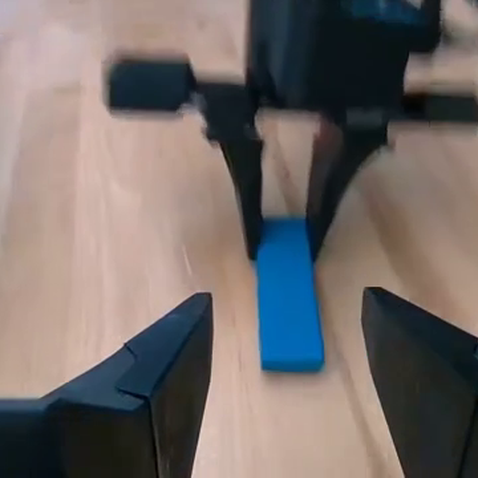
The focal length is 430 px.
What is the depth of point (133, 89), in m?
0.193
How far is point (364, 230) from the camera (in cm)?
26.8
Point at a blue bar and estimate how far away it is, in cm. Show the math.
Position in the image: (288, 312)
Opposite edges: (258, 296), (315, 293)
Size in the image = sqrt((315 - 258)**2 + (296 - 293)**2) = 57 px
Actual size ~ 3.0 cm
Distance = focal length * actual size / size in the image = 430 * 3.0 / 57 = 22.6 cm
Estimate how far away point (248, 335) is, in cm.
23.2
